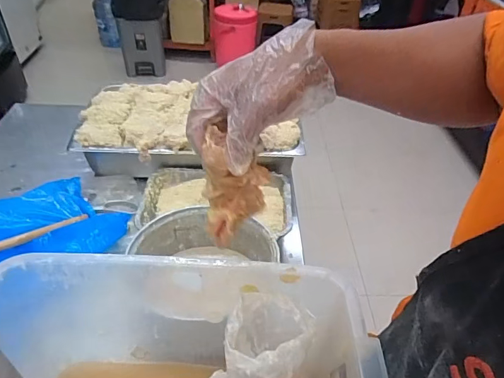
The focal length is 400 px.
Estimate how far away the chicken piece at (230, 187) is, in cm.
41.1
